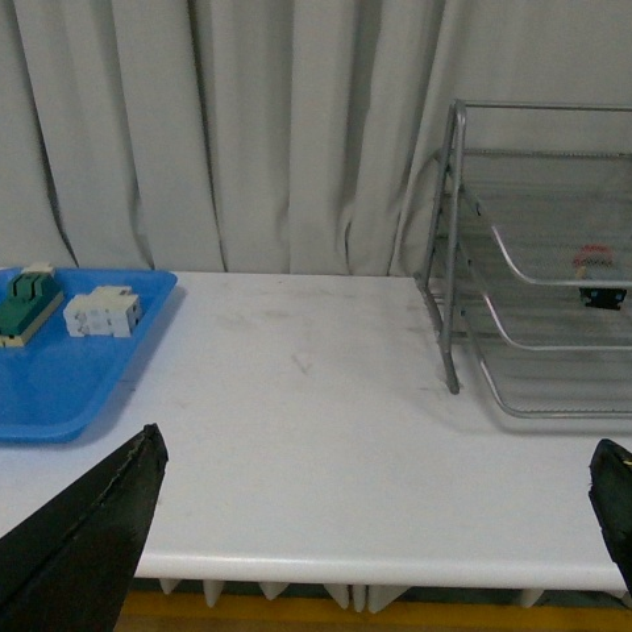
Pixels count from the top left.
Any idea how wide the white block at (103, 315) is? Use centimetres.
It measures about 8.3 centimetres.
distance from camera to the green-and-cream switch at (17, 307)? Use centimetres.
I'd say 60.8 centimetres.
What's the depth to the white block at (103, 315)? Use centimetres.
It's about 59.3 centimetres away.
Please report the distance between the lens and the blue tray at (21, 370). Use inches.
21.9 inches or so.
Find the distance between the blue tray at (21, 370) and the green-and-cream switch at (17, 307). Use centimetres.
Roughly 9.3 centimetres in a straight line.
